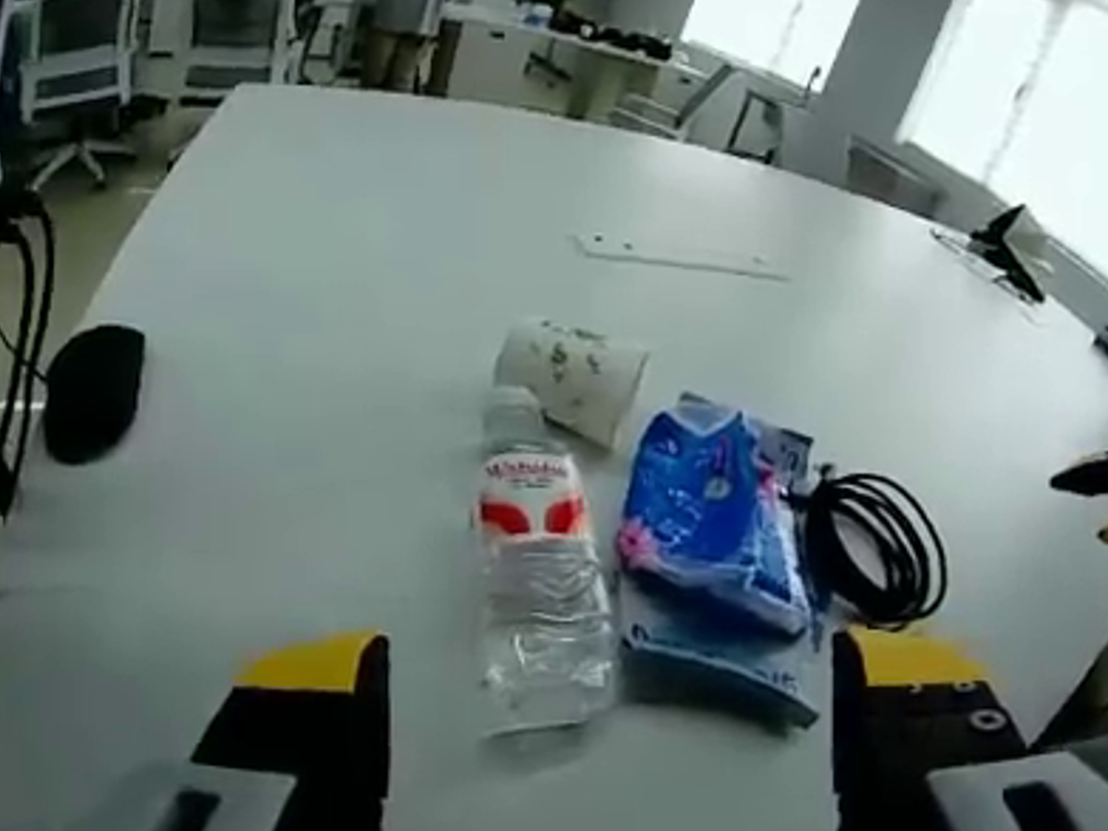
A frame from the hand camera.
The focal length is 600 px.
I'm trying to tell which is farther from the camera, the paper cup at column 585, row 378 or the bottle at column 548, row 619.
the paper cup

